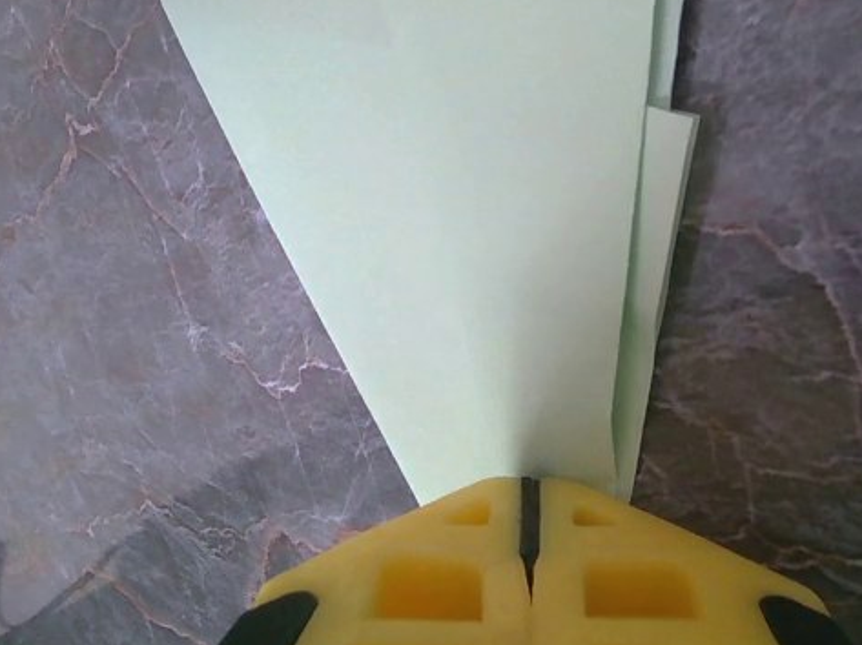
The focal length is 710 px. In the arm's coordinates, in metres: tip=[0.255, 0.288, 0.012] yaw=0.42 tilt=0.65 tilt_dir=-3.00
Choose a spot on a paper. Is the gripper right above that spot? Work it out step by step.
Paper: at (425, 79)
Spot straight below the gripper: (546, 511)
Error right in the picture ~ -0.018 m
Error up in the picture ~ 0.056 m
Picture right, in the arm's axes = (cos(yaw), sin(yaw)) = (cos(0.42), sin(0.42)) = (0.913, 0.408)
Picture up, in the arm's axes = (-sin(yaw), cos(yaw)) = (-0.408, 0.913)
Move = error right * picture right + error up * picture up = -0.018 * (0.913, 0.408) + 0.056 * (-0.408, 0.913) = (-0.039, 0.044) m
Goal = tip + move = (0.255, 0.288) + (-0.039, 0.044) = (0.216, 0.332) m
Length of the move = sqrt((-0.039)**2 + 0.044**2) = 0.059 m
Lined up (within 0.02 m)? 0.059 >= 0.02, so no
